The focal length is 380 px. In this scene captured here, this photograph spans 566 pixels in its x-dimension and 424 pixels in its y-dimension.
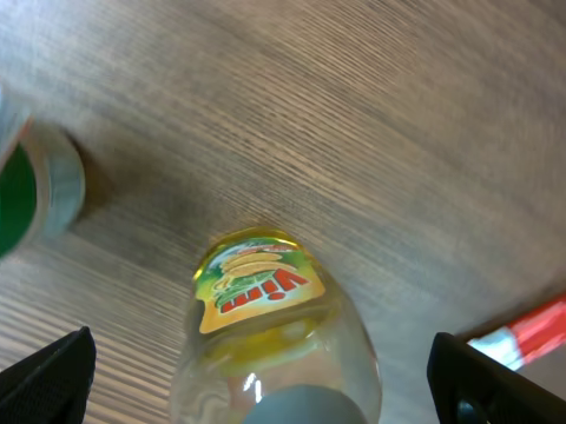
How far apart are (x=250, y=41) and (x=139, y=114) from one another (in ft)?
0.231

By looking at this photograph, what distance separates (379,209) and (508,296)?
4.16 inches

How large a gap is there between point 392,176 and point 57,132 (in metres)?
0.180

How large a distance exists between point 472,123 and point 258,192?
0.432 feet

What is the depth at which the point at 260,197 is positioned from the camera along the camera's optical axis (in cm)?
21.4

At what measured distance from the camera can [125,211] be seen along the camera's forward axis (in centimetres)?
20.3

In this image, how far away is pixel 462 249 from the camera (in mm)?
239

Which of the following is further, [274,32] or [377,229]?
[377,229]

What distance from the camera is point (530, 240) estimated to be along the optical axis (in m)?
0.246

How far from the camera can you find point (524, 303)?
9.93 inches

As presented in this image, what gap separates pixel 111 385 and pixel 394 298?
175 millimetres

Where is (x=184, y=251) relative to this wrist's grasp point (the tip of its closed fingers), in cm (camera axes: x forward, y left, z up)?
(11.6, 4.9, 1.3)

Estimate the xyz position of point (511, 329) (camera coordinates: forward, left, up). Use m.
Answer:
(0.243, -0.140, -0.072)

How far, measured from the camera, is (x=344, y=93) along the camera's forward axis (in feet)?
0.702

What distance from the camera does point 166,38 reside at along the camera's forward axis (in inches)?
7.64

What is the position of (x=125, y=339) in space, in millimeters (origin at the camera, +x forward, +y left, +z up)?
(212, 90, -73)

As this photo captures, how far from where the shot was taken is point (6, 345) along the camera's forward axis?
202 mm

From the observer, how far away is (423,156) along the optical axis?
227 millimetres

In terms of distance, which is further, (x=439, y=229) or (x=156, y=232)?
(x=439, y=229)

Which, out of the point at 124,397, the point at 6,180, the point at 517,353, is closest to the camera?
the point at 6,180

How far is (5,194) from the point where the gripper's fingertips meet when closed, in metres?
0.097

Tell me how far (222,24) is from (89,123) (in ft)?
0.285

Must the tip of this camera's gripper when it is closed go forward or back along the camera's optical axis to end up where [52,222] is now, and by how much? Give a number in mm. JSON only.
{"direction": "forward", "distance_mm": 66}

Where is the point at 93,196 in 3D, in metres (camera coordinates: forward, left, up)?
(0.199, 0.101, 0.009)

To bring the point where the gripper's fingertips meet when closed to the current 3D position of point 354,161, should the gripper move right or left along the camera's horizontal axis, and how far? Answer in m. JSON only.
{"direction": "right", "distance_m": 0.046}

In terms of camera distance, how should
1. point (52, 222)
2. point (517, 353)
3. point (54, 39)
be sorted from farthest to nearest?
point (517, 353) → point (54, 39) → point (52, 222)

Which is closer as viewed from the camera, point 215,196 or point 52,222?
point 52,222
